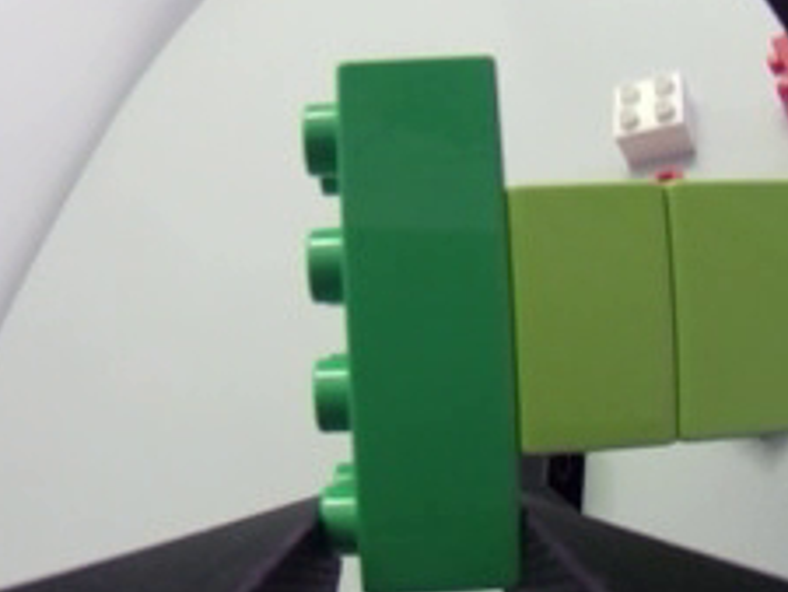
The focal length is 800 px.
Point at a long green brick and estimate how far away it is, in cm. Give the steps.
Pixel: (401, 145)
Edge pixels: (398, 61), (424, 589)
Span in pixels = sqrt((424 - 398)^2 + (589 - 61)^2) = 529 px
True span: about 7.0 cm
Depth = focal length * true span / span in pixels = 800 * 7.0 / 529 = 10.6 cm
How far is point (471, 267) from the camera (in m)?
0.098
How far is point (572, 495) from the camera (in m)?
0.256
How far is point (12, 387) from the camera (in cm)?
54.7
